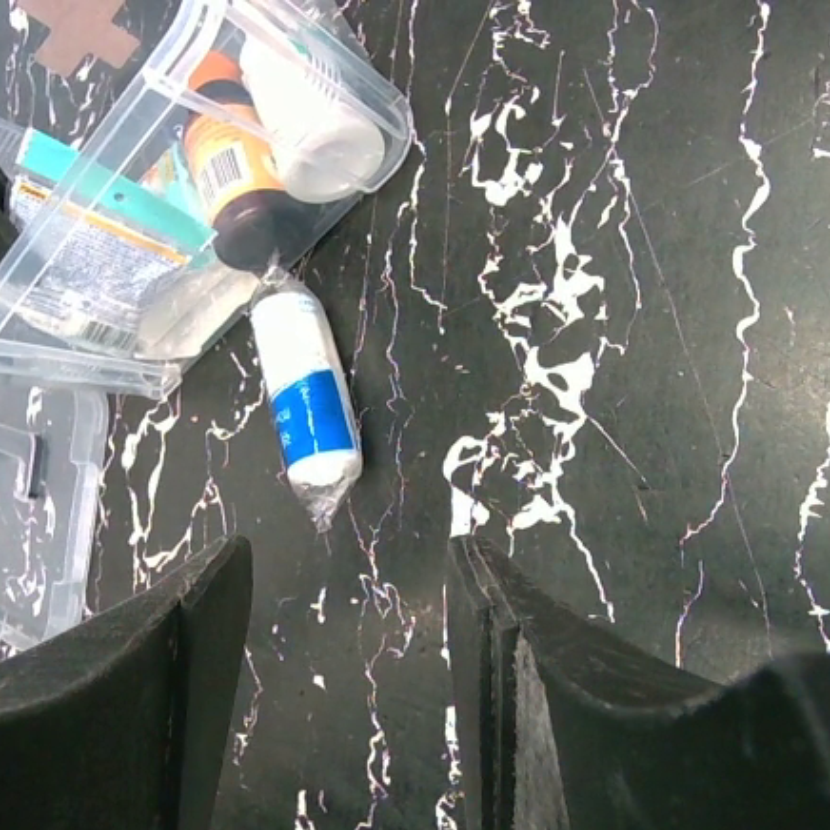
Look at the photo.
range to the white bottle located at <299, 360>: 0.32 meters
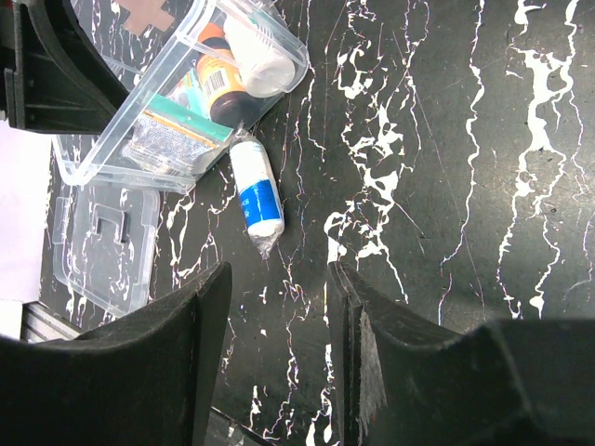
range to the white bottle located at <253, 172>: 0.32 meters
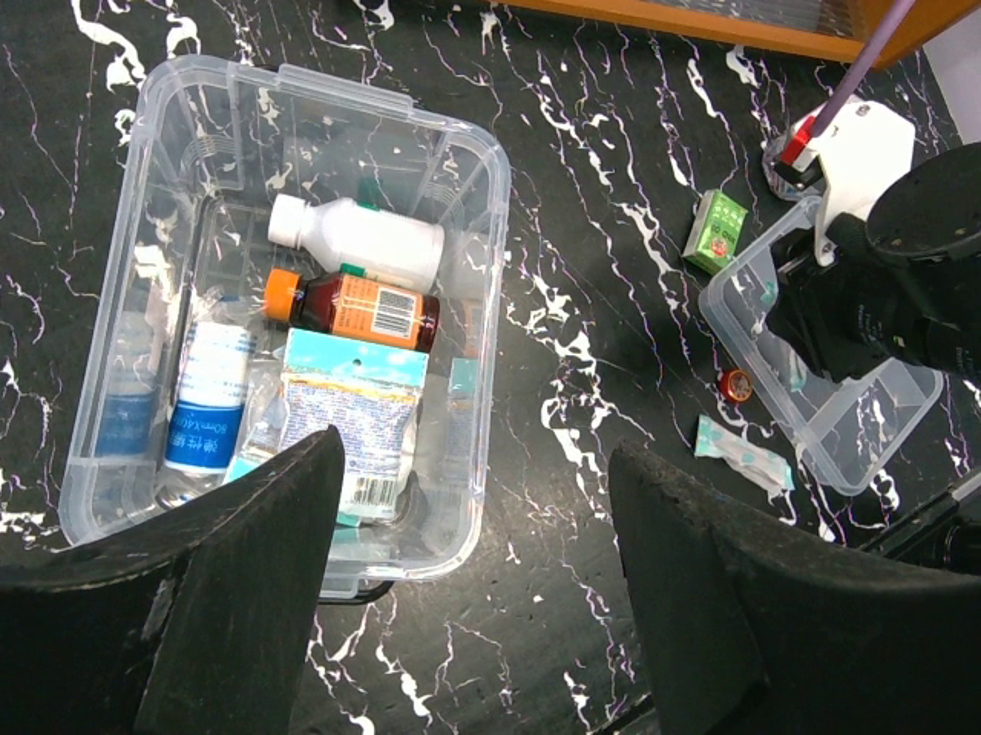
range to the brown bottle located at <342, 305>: 0.34 meters
